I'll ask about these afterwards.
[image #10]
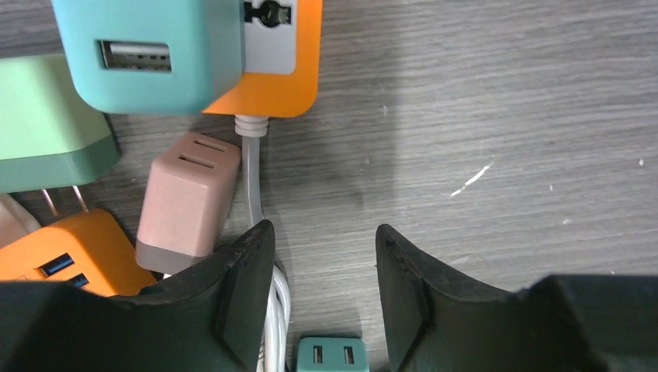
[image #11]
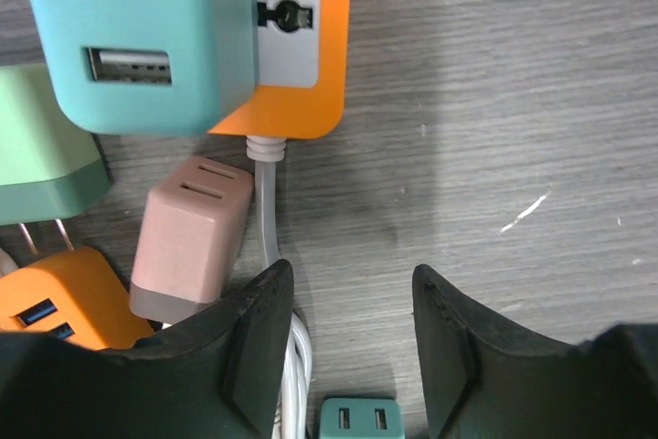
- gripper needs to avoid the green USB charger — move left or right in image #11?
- right
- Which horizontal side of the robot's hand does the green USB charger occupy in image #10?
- left
